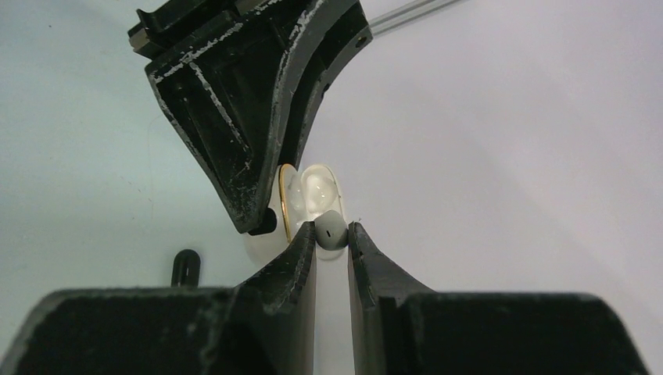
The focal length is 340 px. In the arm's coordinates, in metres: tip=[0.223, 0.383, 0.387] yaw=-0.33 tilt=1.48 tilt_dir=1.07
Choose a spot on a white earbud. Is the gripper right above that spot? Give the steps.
White earbud: pixel (331, 230)
Where the gripper would land: left of the picture
Error right in the picture ≈ -0.007 m (measured in the arm's xy plane; from this camera angle, the point appears right of the landing spot)
Error up in the picture ≈ -0.004 m
Picture right, in the arm's axes = (cos(yaw), sin(yaw)) = (cos(-0.33), sin(-0.33)) = (0.946, -0.324)
Picture up, in the arm's axes = (-sin(yaw), cos(yaw)) = (0.324, 0.946)
Move = error right × picture right + error up × picture up = -0.007 × (0.946, -0.324) + (-0.004) × (0.324, 0.946) = (-0.008, -0.002) m
Goal = tip + move = (0.223, 0.383) + (-0.008, -0.002) = (0.215, 0.381) m
Distance to move = √((-0.008)² + (-0.002)²) = 0.008 m
Lined up (within 0.02 m)? 0.008 < 0.02, so yes
